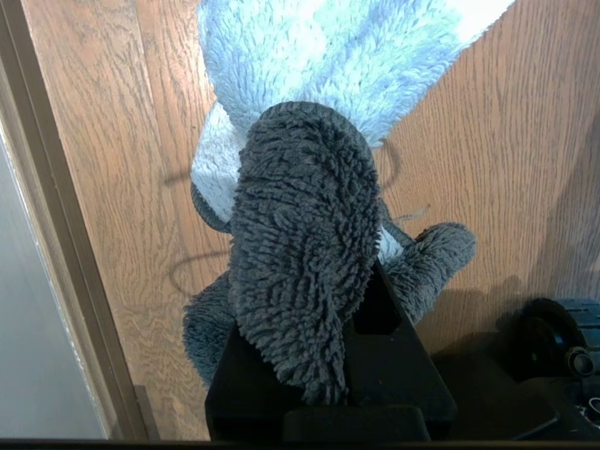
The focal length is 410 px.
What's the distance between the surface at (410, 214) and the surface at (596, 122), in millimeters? 228 millimeters.
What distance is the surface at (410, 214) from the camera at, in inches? 20.9 inches.
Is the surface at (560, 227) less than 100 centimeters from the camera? Yep.
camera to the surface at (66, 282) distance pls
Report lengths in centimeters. 47.9 centimeters.
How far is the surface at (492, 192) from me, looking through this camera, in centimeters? 52.1 centimeters.
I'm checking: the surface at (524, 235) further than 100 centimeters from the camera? Nope.
